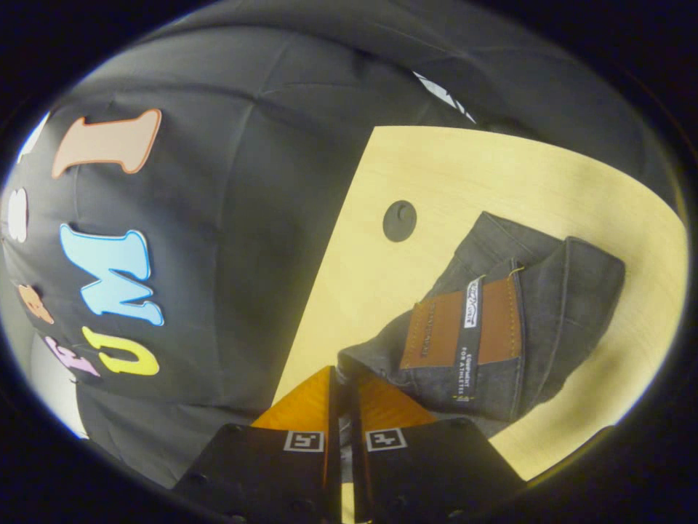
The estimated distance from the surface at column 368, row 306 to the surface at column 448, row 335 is 19.6 cm.
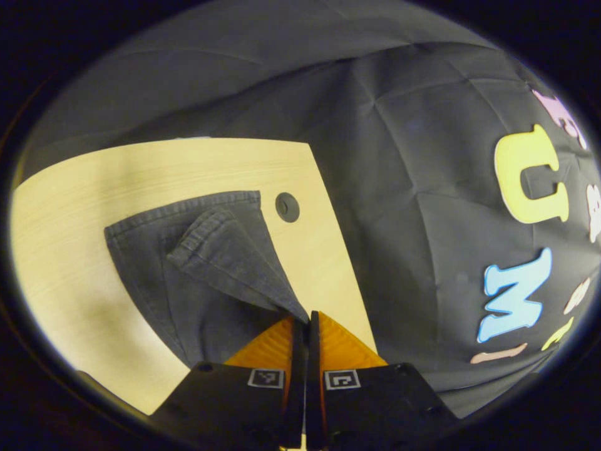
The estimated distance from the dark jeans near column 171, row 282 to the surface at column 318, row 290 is 31.8 cm.
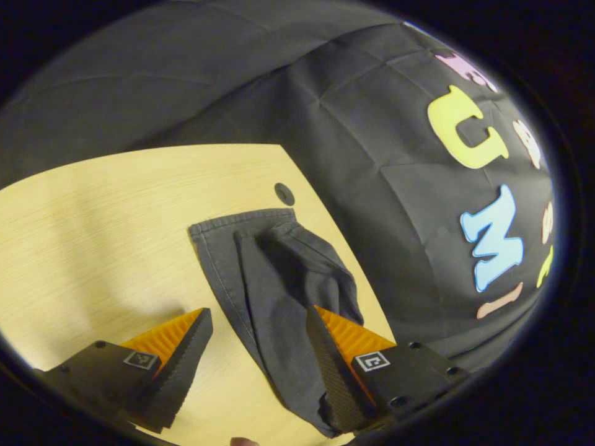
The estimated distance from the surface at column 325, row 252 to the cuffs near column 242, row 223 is 13.8 cm.
